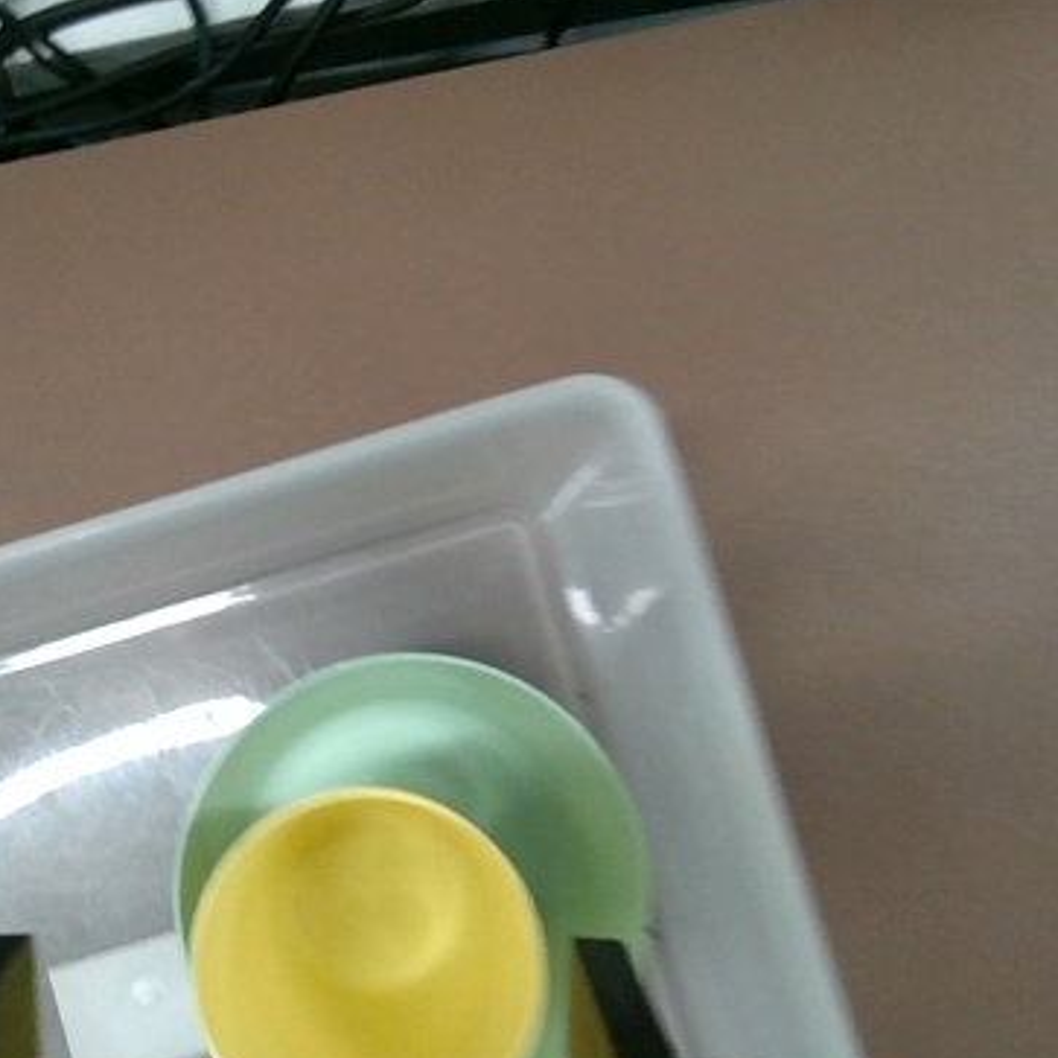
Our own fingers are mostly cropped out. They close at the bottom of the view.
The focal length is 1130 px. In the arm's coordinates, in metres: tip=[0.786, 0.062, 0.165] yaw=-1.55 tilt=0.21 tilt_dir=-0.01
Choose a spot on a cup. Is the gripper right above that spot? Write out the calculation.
Cup: at (368, 974)
Spot straight below the gripper: (331, 894)
Gap right in the picture ≈ 0.010 m
Gap up in the picture ≈ -0.020 m
Picture right, in the arm's axes = (cos(yaw), sin(yaw)) = (cos(-1.55), sin(-1.55)) = (0.021, -1.000)
Picture up, in the arm's axes = (-sin(yaw), cos(yaw)) = (1.000, 0.021)
Move = gap right · picture right + gap up · picture up = 0.010 · (0.021, -1.000) + (-0.020) · (1.000, 0.021) = (-0.020, -0.010) m
Goal = tip + move = (0.786, 0.062) + (-0.020, -0.010) = (0.766, 0.052) m
Length of the move = √((-0.020)² + (-0.010)²) = 0.022 m
Lined up (within 0.02 m)? 0.022 ≥ 0.02, so no
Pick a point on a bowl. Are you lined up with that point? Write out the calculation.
Bowl: at (421, 733)
Spot straight below the gripper: (331, 894)
Gap right in the picture ≈ 0.026 m
Gap up in the picture ≈ 0.042 m
Picture right, in the arm's axes = (cos(yaw), sin(yaw)) = (cos(-1.55), sin(-1.55)) = (0.021, -1.000)
Picture up, in the arm's axes = (-sin(yaw), cos(yaw)) = (1.000, 0.021)
Move = gap right · picture right + gap up · picture up = 0.026 · (0.021, -1.000) + 0.042 · (1.000, 0.021) = (0.043, -0.025) m
Goal = tip + move = (0.786, 0.062) + (0.043, -0.025) = (0.829, 0.037) m
Length of the move = √(0.043² + (-0.025)²) = 0.050 m
Lined up (within 0.02 m)? 0.050 ≥ 0.02, so no
